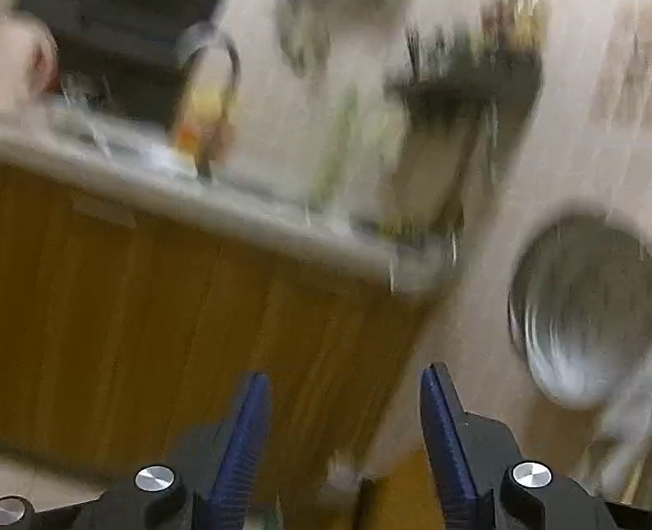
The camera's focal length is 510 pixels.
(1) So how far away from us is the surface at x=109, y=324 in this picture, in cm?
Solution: about 102.2 centimeters
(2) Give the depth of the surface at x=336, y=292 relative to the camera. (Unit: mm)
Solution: about 1105 millimeters
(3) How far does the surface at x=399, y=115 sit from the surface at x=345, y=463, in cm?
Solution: about 84.5 centimeters
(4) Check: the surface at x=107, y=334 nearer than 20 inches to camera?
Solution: nope
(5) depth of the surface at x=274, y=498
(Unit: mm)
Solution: about 1215 millimeters
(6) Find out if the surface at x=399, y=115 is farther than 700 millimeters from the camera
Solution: yep
